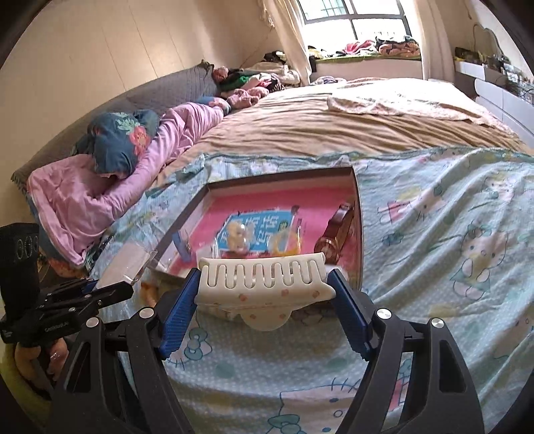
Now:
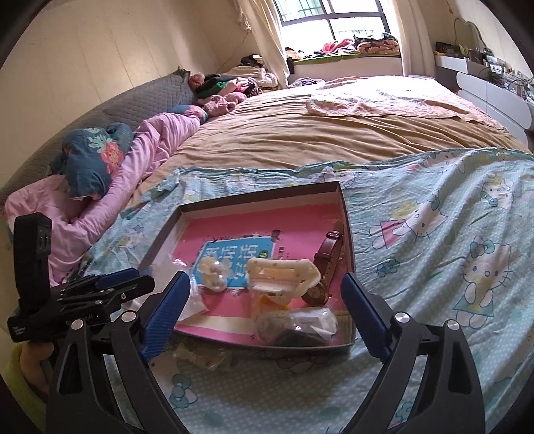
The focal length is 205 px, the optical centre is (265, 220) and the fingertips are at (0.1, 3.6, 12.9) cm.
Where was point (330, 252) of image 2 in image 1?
[342, 220]
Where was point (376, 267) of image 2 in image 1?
[382, 238]
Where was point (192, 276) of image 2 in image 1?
[216, 245]
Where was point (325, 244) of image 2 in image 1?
[337, 214]
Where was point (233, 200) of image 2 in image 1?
[257, 180]
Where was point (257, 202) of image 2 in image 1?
[279, 182]
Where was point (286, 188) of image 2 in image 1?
[306, 171]
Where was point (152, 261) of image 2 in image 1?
[178, 231]
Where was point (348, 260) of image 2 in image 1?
[358, 232]
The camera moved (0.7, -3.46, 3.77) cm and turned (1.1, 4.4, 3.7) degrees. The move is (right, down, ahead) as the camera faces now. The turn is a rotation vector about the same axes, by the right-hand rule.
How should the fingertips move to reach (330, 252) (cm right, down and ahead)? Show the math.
Match in image 1: (342, 220)
Lens distortion: too large to triangulate
Estimated depth ≈ 19.8 cm
Right of the camera ≈ 6.7 cm
Down from the camera ≈ 3.3 cm
Offset = (right, down, depth) - fingertips = (6.7, 3.3, 19.8) - (0.1, 3.6, 12.9) = (6.6, -0.3, 6.9) cm
Between the fingers? no
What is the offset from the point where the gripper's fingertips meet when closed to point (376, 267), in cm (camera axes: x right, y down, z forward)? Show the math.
Match in image 1: (382, 238)
Lens distortion: too large to triangulate
Estimated depth ≈ 20.1 cm
Right of the camera ≈ 12.6 cm
Down from the camera ≈ 5.4 cm
Offset = (right, down, depth) - fingertips = (12.6, 5.4, 20.1) - (0.1, 3.6, 12.9) = (12.5, 1.8, 7.2) cm
Between the fingers? no
